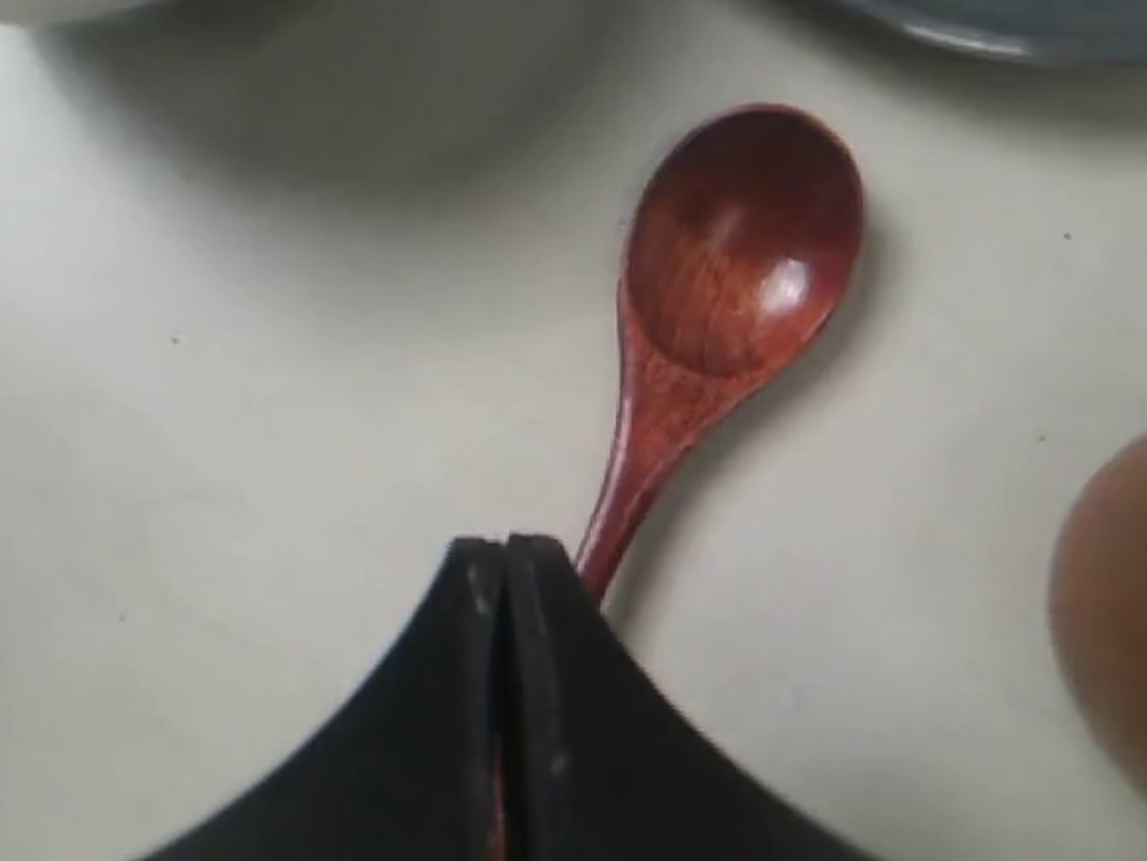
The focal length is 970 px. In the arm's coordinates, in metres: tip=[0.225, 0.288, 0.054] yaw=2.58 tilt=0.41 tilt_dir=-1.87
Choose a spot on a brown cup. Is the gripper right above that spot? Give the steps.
Brown cup: pixel (1108, 605)
Where the gripper would land: (542, 529)
Error right in the image ~ 0.084 m
Error up in the image ~ -0.003 m
Image right, in the arm's axes = (cos(yaw), sin(yaw)) = (cos(2.58), sin(2.58)) = (-0.846, 0.533)
Image up, in the arm's axes = (-sin(yaw), cos(yaw)) = (-0.533, -0.846)
Move = error right * image right + error up * image up = 0.084 * (-0.846, 0.533) + (-0.003) * (-0.533, -0.846) = (-0.069, 0.047) m
New position = tip + move = (0.225, 0.288) + (-0.069, 0.047) = (0.156, 0.335) m
Length of the move = sqrt((-0.069)**2 + 0.047**2) = 0.083 m
Lined up (within 0.02 m)? 0.083 >= 0.02, so no
